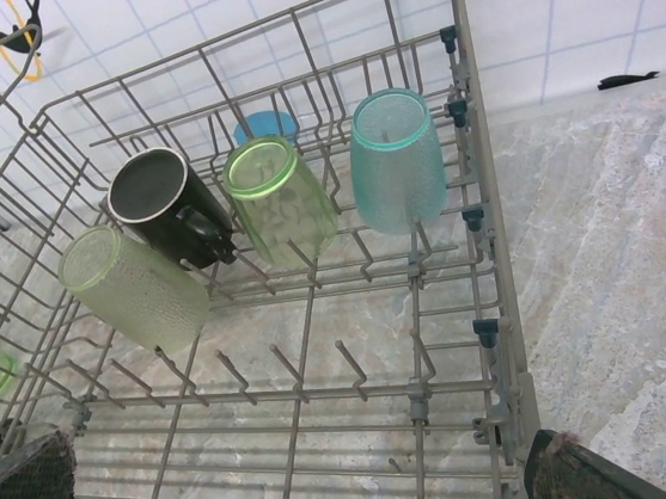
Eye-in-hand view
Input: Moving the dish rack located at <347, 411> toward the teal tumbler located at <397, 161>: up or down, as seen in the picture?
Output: Up.
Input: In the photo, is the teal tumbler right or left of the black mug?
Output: Right.
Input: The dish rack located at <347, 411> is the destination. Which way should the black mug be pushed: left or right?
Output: Right.
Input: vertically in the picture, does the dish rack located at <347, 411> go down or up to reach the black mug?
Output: Up.
